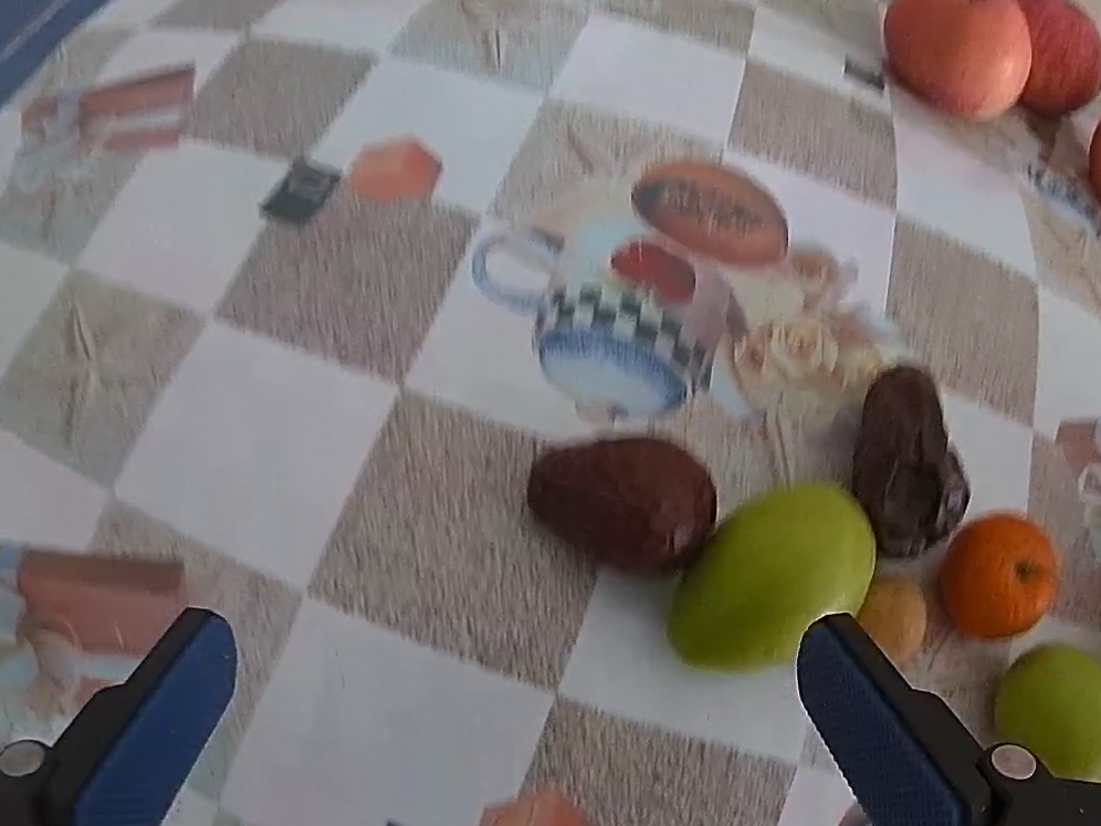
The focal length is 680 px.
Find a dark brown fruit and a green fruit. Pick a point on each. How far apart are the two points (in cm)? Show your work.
Dark brown fruit: pixel (631, 502), depth ~ 14.9 cm
Green fruit: pixel (790, 556), depth ~ 13.9 cm
Gap in the image plane ~ 3.7 cm
Depth gap = 14.9 - 13.9 = 1.0 cm
Straight-line distance = sqrt(gap in the image plane**2 + depth gap**2) = sqrt(3.7**2 + 1.0**2) = 3.8 cm
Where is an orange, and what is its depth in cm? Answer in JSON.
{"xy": [999, 566], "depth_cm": 14.4}
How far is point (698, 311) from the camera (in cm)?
20.1
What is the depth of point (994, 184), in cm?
22.6
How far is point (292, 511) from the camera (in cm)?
17.3
